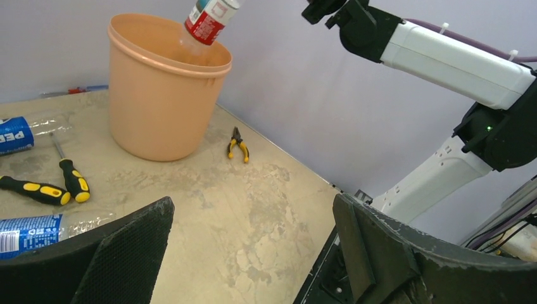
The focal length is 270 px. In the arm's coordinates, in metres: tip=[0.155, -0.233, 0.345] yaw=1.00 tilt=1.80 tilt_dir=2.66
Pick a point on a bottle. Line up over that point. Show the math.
Bottle: pixel (28, 234)
Spot straight below the gripper: below the image
Gap right in the image ~ -0.215 m
Gap up in the image ~ 0.121 m
Image right, in the arm's axes = (cos(yaw), sin(yaw)) = (cos(1.00), sin(1.00)) = (0.540, 0.841)
Image up, in the arm's axes = (-sin(yaw), cos(yaw)) = (-0.841, 0.540)
Move = gap right * image right + gap up * image up = -0.215 * (0.540, 0.841) + 0.121 * (-0.841, 0.540) = (-0.218, -0.115) m
Target = tip + move = (0.155, -0.233) + (-0.218, -0.115) = (-0.063, -0.348) m
Length of the move = sqrt((-0.218)**2 + (-0.115)**2) = 0.246 m
Lined up to begin with (within 0.02 m)? 0.246 >= 0.02, so no
